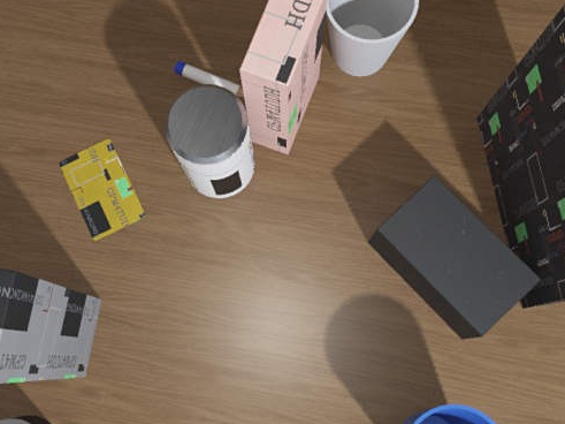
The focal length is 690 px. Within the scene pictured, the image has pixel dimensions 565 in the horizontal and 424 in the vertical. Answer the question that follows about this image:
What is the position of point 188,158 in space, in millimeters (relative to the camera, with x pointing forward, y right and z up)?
(537, -73, 42)

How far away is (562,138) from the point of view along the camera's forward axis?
494 mm

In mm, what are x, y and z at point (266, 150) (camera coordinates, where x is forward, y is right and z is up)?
(663, -16, 59)

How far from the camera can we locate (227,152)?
537mm

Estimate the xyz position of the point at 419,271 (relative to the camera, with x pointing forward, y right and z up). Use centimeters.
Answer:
(56.9, 11.1, -4.8)

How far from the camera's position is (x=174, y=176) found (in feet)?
2.159

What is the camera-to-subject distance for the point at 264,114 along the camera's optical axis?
576mm

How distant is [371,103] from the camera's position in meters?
0.672

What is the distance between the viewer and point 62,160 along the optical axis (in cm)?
66.2

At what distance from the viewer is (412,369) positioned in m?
0.619

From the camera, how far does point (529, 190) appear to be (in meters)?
0.567

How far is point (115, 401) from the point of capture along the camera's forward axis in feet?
2.017
